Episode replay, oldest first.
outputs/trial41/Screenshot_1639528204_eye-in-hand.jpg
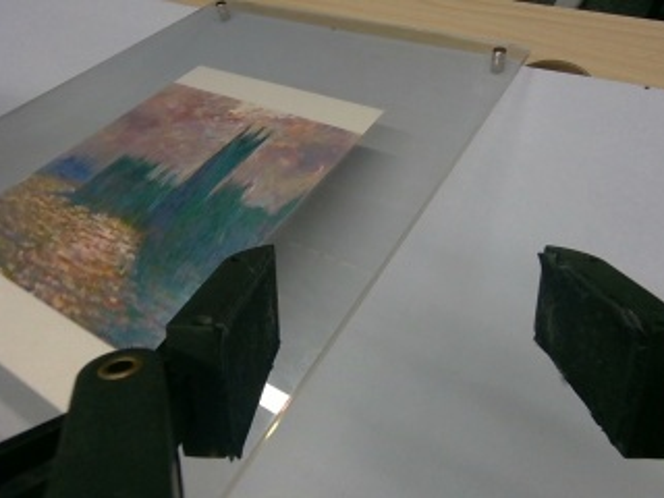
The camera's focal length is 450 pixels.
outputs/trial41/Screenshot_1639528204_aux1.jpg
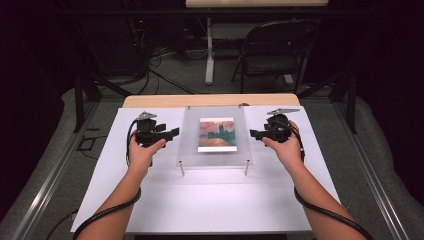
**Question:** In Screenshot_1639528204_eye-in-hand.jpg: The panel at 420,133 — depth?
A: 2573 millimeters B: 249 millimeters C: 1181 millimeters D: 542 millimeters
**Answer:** B: 249 millimeters

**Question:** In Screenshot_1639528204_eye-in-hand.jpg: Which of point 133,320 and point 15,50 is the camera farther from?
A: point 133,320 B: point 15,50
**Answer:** B: point 15,50

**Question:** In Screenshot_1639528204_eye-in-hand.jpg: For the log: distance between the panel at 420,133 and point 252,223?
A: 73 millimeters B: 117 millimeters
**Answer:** B: 117 millimeters

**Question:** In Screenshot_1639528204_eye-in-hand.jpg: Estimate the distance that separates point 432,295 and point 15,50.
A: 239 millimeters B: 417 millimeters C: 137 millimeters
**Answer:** B: 417 millimeters

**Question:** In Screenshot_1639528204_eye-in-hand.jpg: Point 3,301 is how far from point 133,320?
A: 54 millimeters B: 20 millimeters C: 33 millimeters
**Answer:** A: 54 millimeters

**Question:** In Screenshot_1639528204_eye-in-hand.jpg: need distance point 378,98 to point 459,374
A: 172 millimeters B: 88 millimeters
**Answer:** A: 172 millimeters

